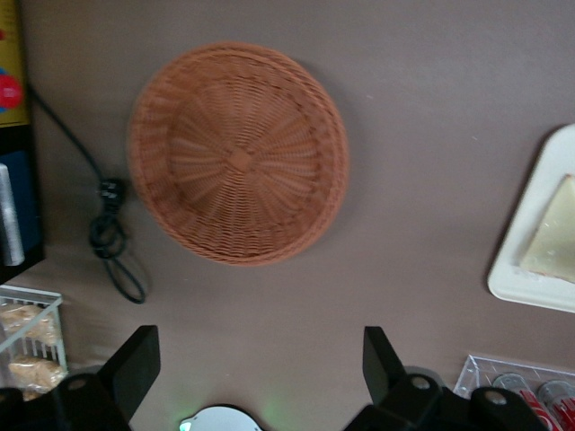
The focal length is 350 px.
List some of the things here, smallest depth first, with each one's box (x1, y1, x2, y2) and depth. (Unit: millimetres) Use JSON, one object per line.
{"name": "round wicker basket", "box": [129, 42, 349, 266], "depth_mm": 490}
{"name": "white rectangular tray", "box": [488, 125, 575, 312], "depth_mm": 529}
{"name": "black coiled power cord", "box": [29, 87, 146, 304], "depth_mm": 573}
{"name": "packaged bread", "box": [0, 303, 61, 347], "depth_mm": 608}
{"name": "packaged bread", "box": [9, 356, 66, 393], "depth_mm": 648}
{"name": "white plastic basket", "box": [0, 285, 67, 372], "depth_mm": 654}

